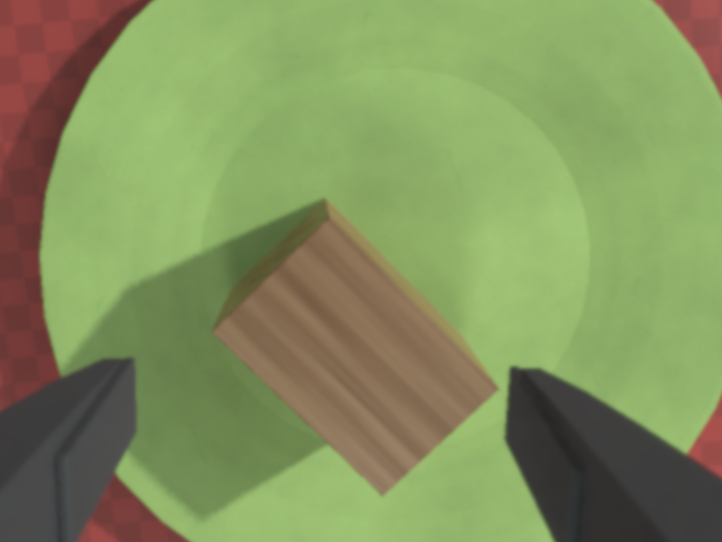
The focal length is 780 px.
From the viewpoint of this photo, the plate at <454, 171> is 30 cm away.
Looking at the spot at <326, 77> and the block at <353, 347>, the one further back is the spot at <326, 77>.
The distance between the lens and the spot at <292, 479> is 32 cm.
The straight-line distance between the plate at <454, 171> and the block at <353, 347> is 9 cm.
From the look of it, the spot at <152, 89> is 28 cm from the camera.
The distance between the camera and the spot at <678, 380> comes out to 31 cm.
